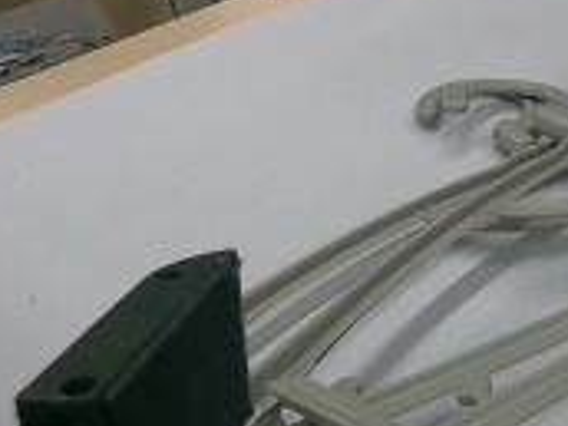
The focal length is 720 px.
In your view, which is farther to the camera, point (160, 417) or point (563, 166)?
point (563, 166)

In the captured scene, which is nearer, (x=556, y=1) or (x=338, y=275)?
(x=338, y=275)

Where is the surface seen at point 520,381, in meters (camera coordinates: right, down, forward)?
(0.074, 0.053, 0.215)

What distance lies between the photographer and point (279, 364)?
23.5cm

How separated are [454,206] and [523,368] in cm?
8.2

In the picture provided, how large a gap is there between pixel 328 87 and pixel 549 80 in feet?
0.40

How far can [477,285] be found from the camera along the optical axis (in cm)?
25.9

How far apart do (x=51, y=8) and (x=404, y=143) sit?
2.28 metres

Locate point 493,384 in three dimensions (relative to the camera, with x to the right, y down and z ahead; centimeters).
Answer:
(6.8, 5.6, 22.3)

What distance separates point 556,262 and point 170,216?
171 millimetres

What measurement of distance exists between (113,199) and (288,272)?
11.8 centimetres

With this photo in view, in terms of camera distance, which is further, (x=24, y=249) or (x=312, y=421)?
(x=24, y=249)

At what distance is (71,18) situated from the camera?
2357mm

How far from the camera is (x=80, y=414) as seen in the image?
0.232 ft

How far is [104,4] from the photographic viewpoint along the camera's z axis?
2.11 metres

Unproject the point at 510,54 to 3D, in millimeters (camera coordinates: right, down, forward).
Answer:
(128, -91, 394)

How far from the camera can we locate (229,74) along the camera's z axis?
0.44m

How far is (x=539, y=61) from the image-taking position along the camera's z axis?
1.249 ft

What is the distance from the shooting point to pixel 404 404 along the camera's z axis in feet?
0.69

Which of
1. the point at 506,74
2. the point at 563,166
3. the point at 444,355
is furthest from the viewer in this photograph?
the point at 506,74

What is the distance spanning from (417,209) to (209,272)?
0.20 metres

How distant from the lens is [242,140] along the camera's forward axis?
1.234 ft

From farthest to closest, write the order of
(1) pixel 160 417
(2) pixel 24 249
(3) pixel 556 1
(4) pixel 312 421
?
(3) pixel 556 1 > (2) pixel 24 249 > (4) pixel 312 421 > (1) pixel 160 417
